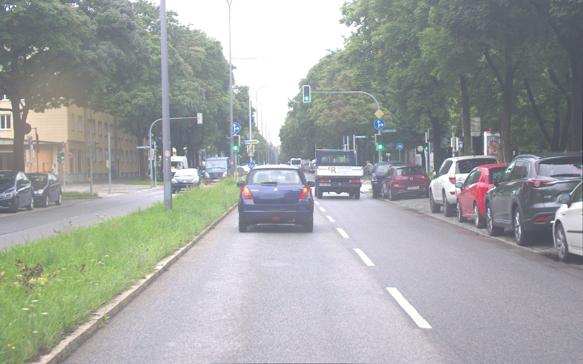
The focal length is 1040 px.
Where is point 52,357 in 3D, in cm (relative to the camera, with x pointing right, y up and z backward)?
(-174, -130, -761)

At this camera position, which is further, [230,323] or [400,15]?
[400,15]

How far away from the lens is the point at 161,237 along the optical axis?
16.8 metres

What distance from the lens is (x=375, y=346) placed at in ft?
29.0

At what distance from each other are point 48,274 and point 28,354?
3437mm

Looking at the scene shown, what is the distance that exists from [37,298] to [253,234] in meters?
13.5

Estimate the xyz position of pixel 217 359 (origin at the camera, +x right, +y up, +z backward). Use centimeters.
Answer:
(-57, -142, -819)

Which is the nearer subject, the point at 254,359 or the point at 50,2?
the point at 254,359

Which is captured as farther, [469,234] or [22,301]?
[469,234]

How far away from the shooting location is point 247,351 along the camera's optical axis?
8.47 m

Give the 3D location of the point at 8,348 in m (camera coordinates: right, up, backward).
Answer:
(-1.81, -1.09, -6.71)

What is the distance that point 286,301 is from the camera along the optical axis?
11.7 m

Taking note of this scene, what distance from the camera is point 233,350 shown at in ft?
28.4

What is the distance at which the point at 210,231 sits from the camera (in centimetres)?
2131

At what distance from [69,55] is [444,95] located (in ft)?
63.6

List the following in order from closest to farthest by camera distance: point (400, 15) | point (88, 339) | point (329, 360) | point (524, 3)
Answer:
point (329, 360)
point (88, 339)
point (524, 3)
point (400, 15)

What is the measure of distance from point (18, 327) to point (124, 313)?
309 cm

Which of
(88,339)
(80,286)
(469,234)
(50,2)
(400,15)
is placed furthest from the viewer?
(400,15)

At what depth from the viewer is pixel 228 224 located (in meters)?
26.0

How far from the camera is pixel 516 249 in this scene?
748 inches

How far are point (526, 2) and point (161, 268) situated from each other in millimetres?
14317

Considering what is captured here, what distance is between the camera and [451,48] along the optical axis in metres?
32.0

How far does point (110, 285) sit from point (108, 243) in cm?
401
